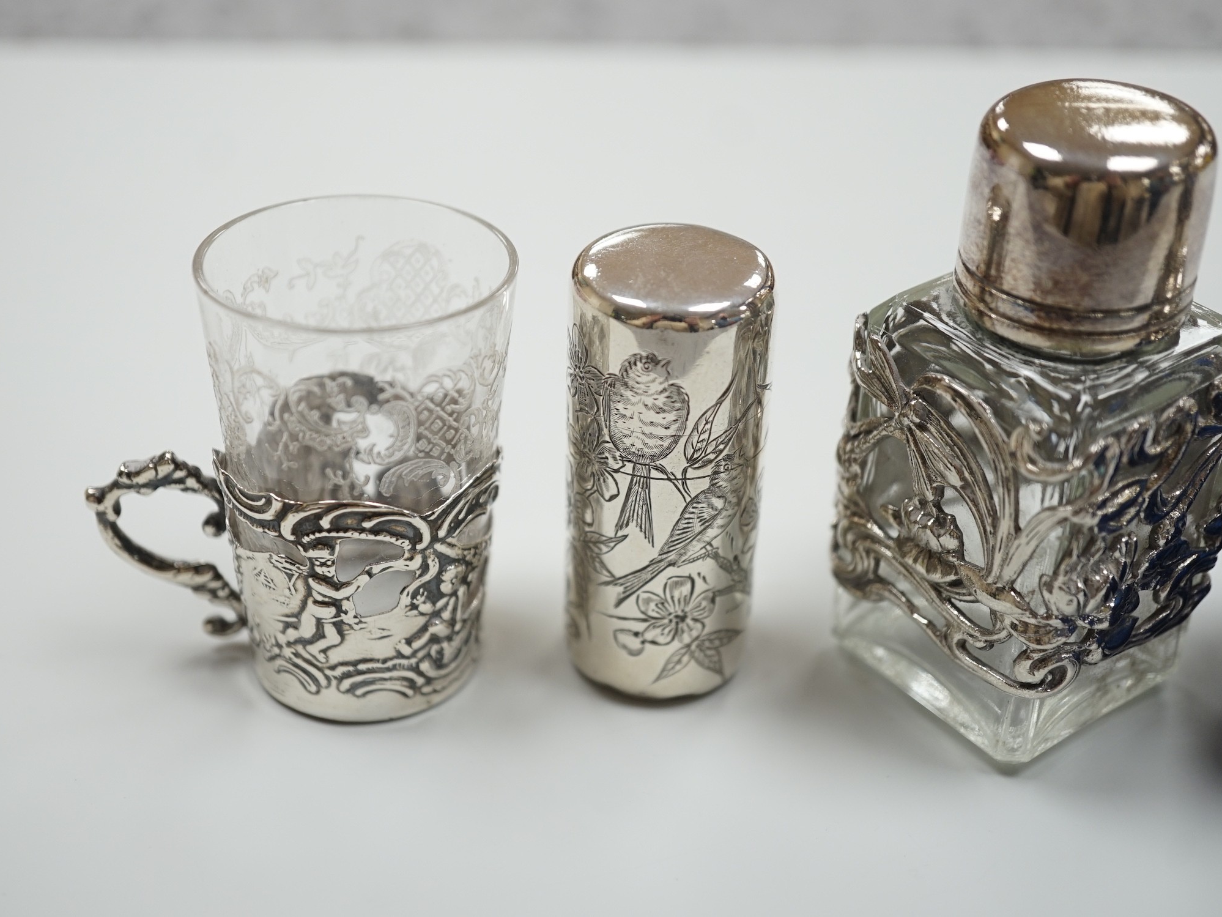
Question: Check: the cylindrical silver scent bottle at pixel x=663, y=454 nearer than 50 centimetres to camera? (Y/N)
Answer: Y

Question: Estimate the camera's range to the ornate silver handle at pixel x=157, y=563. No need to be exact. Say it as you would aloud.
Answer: twenty-seven centimetres

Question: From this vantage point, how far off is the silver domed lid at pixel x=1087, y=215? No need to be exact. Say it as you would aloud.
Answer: twenty-four centimetres

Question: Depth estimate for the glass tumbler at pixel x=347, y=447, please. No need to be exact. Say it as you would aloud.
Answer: twenty-seven centimetres

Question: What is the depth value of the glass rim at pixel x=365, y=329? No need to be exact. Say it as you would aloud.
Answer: twenty-five centimetres

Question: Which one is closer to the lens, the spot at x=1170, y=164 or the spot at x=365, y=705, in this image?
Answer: the spot at x=1170, y=164

